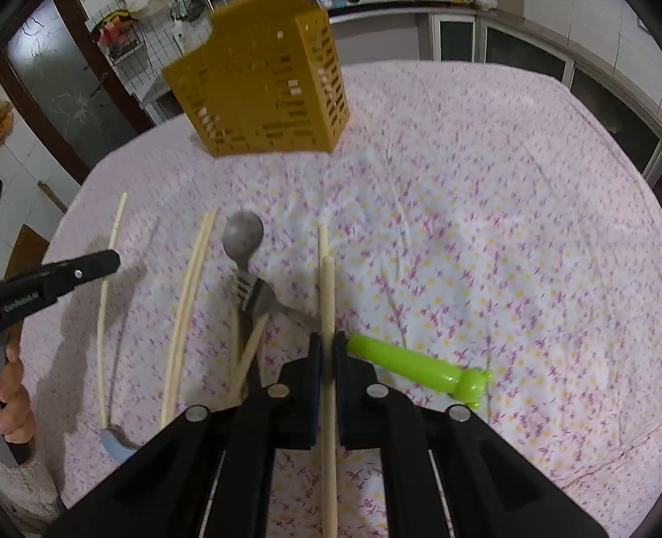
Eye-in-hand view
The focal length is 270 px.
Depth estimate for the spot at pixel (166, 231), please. About 9.0 in.
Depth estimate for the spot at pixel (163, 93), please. About 25.1 in.
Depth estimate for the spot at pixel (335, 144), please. About 9.1 in.
